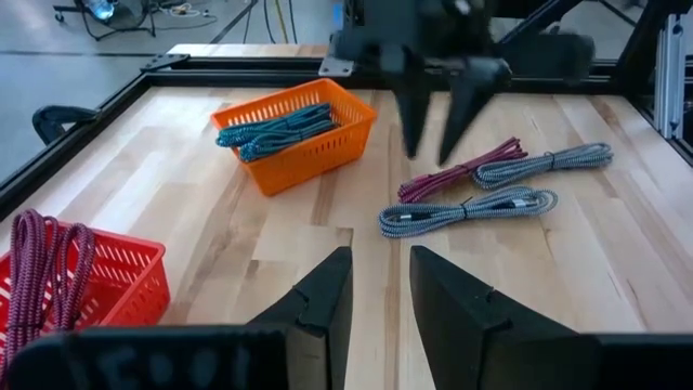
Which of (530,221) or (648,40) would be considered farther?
(648,40)

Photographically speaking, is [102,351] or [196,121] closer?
[102,351]

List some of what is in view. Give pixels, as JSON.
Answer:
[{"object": "orange basket", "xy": [298, 129]}]

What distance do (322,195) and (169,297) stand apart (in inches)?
6.60

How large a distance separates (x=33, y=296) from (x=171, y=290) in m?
0.087

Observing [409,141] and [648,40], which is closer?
[409,141]

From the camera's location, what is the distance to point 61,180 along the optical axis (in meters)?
0.402

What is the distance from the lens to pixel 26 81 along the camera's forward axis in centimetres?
245.6

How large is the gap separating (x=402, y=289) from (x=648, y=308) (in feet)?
0.612

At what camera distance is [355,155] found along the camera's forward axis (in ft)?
1.301

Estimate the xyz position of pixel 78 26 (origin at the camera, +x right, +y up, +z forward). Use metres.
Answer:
(-2.522, 1.599, 3.228)

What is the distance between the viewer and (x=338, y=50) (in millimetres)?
298

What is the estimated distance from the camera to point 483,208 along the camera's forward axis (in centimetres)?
33.1

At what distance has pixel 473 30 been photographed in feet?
0.787

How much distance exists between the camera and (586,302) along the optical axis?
0.887ft

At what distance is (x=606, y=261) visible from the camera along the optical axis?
0.297 meters

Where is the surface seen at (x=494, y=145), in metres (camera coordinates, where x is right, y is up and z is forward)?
(0.175, 0.064, 0.423)

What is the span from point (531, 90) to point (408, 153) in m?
0.320
